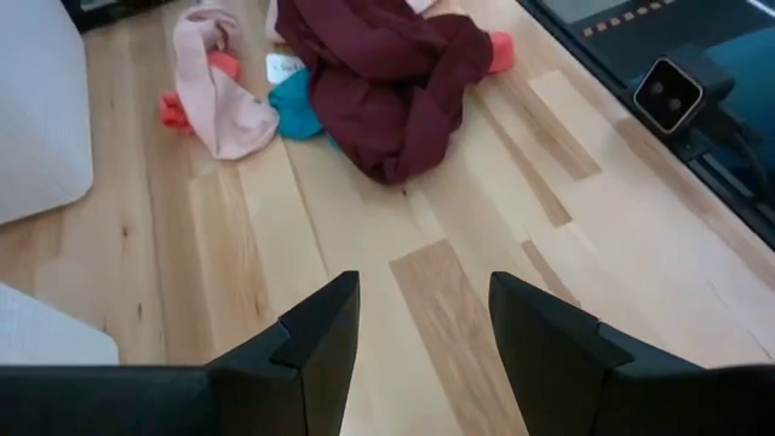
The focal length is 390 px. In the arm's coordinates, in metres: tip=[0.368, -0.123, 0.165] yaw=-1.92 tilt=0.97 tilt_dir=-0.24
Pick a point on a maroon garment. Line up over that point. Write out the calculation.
Maroon garment: pixel (388, 85)
Going straight down, the gripper lands at: (450, 398)
Gap right in the image ≈ -0.030 m
Gap up in the image ≈ 0.241 m
Image right, in the arm's axes = (cos(yaw), sin(yaw)) = (cos(-1.92), sin(-1.92)) = (-0.342, -0.940)
Image up, in the arm's axes = (-sin(yaw), cos(yaw)) = (0.940, -0.342)
Move = gap right * image right + gap up * image up = -0.030 * (-0.342, -0.940) + 0.241 * (0.940, -0.342) = (0.237, -0.054) m
Target = tip + move = (0.368, -0.123) + (0.237, -0.054) = (0.605, -0.177) m
Distance to move = sqrt(0.237^2 + (-0.054)^2) = 0.243 m
Lined up before moving (within 0.02 m)? 0.243 >= 0.02, so no
